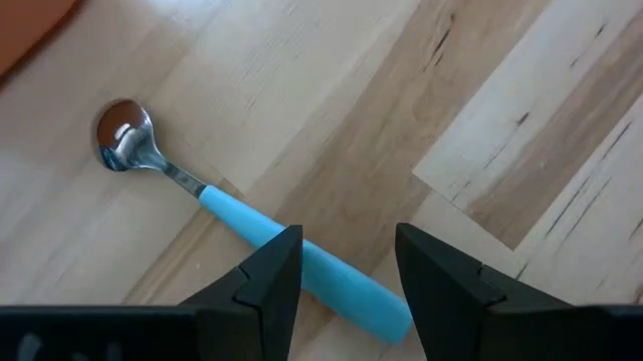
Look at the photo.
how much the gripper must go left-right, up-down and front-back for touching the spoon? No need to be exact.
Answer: 2 millimetres to the left, 16 millimetres down and 7 millimetres back
